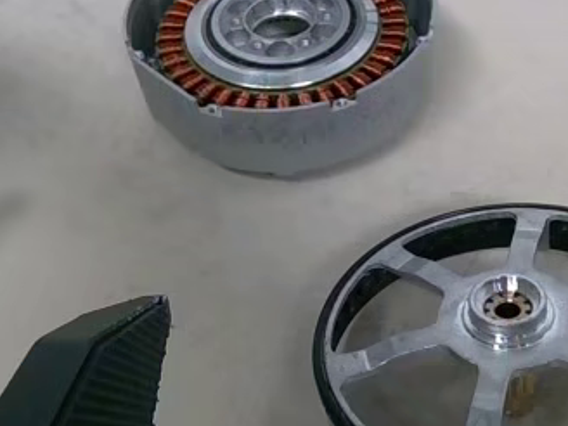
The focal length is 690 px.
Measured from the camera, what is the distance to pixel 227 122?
0.19m

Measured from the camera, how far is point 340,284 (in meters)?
0.16

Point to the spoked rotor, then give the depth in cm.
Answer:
(516, 371), 13.1 cm

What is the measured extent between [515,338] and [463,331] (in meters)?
0.01

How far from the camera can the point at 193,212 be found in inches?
7.93

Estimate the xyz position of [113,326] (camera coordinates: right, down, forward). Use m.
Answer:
(-0.021, 0.014, 0.084)

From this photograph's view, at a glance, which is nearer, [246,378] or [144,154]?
[246,378]

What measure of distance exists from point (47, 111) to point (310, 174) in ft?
0.31

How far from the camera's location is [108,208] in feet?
0.67

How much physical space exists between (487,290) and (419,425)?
0.04m

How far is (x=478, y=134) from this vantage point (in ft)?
0.69

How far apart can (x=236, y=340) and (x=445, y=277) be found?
0.06 meters

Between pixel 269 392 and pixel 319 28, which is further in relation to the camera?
pixel 319 28

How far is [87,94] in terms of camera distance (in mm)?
237

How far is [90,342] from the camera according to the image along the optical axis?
78 millimetres

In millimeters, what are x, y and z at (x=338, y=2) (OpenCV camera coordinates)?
(17, -66, 218)

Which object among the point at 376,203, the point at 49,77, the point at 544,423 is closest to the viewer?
the point at 544,423

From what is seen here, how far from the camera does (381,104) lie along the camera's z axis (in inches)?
7.53
